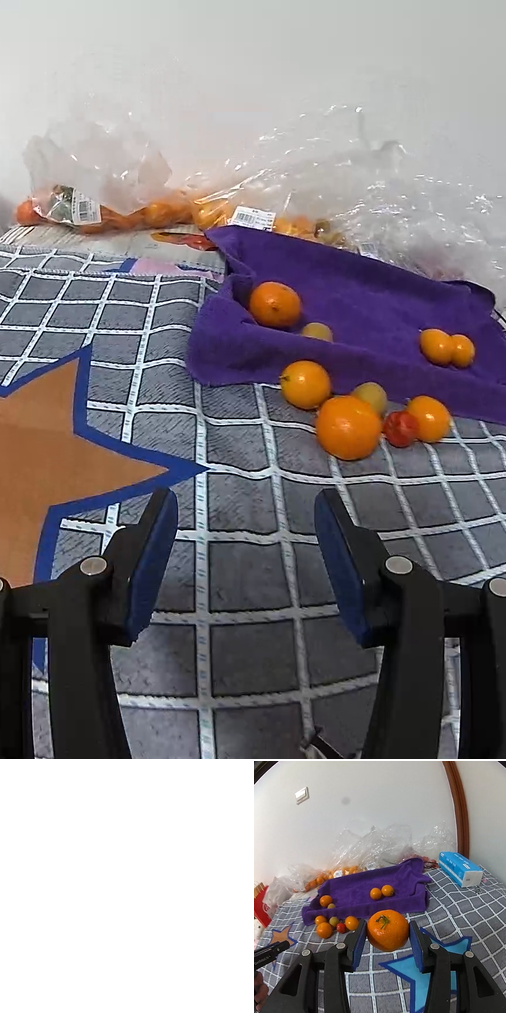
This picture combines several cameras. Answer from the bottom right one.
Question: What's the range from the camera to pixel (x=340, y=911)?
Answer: 11.0in

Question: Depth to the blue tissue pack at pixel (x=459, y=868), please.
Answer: 10.9in

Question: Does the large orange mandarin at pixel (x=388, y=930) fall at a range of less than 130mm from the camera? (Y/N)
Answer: Y

